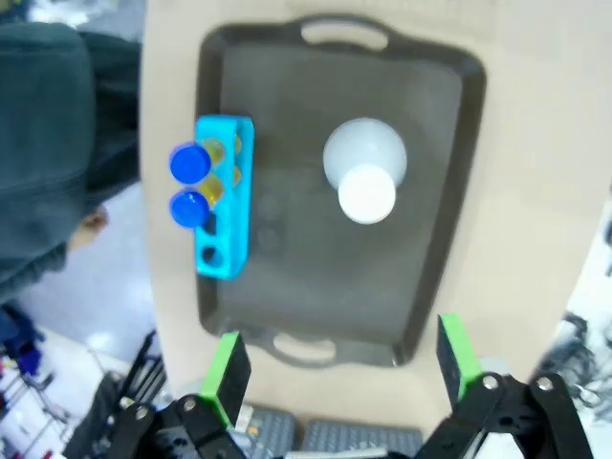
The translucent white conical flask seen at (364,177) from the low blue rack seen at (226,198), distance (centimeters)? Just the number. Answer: 16.1
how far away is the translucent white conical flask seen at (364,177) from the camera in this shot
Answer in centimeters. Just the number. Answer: 22.0
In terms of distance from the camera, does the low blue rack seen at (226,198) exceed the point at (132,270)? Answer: No.
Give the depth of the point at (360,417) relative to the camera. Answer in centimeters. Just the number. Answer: 51.8
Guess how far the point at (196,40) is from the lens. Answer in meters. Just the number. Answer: 0.328
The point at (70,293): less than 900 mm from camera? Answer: No.
